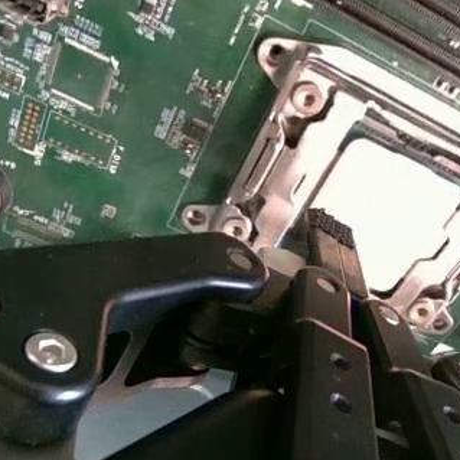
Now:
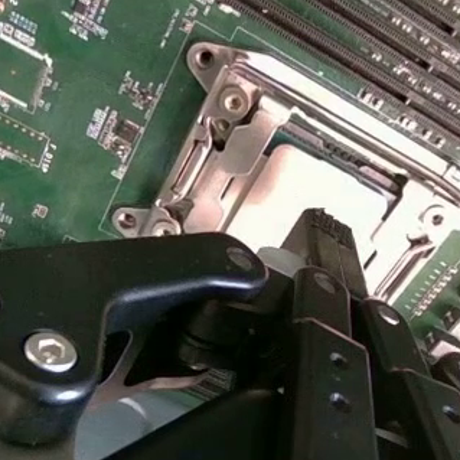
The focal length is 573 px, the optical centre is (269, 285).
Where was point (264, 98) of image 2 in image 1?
[339, 94]
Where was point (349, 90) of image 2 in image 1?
[425, 79]
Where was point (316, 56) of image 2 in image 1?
[391, 46]
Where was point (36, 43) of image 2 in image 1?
[102, 46]
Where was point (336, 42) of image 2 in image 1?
[414, 31]
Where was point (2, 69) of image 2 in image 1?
[68, 74]
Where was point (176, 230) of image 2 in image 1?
[247, 226]
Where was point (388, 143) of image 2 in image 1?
out of view
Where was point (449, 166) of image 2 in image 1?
out of view
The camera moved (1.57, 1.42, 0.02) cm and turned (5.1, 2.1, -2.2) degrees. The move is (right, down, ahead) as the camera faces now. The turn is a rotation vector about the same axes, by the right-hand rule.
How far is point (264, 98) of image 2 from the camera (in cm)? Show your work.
Match in image 1: (339, 94)
Lens distortion: small
Without the rotation = (339, 94) rotated by (-5.1, -2.1, 2.2) degrees = (322, 152)
Shift in x = 322 − 264 = 58 px
Pixels from centre = 322 − 269 = 53 px
Depth = (focal length × move right − pixels from centre × move ahead) ÷ shift = (573 × 1.57 − 53 × 0.02) ÷ 58 = (899.61 − 1.06) ÷ 58 = 898.55 ÷ 58 = 15.5 cm
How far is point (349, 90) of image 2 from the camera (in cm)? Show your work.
Match in image 1: (425, 79)
Lens distortion: small
Without the rotation = (425, 79) rotated by (-5.1, -2.1, 2.2) degrees = (405, 142)
Shift in x = 405 − 349 = 56 px
Pixels from centre = 405 − 269 = 136 px
Depth = (focal length × move right − pixels from centre × move ahead) ÷ shift = (573 × 1.57 − 136 × 0.02) ÷ 56 = (899.61 − 2.72) ÷ 56 = 896.89 ÷ 56 = 16.0 cm
